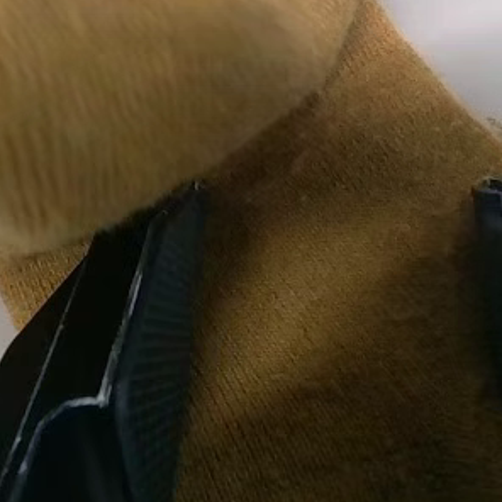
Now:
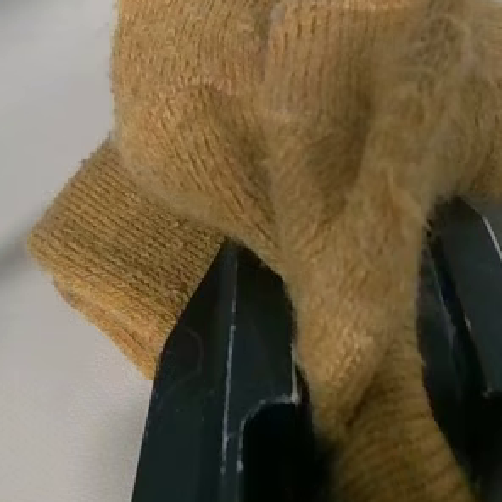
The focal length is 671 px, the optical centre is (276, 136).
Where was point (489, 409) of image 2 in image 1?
on the gripper
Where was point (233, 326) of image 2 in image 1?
on the gripper
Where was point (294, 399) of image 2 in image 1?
on the gripper
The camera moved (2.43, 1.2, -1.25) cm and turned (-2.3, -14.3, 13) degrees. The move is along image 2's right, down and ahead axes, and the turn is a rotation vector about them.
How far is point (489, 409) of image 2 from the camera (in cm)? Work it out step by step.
Match in image 1: it moves with the camera, so can't triangulate
Depth by eye ≈ 5.8 cm
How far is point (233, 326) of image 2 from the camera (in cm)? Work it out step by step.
Match in image 1: it moves with the camera, so can't triangulate
Depth by eye ≈ 6.3 cm
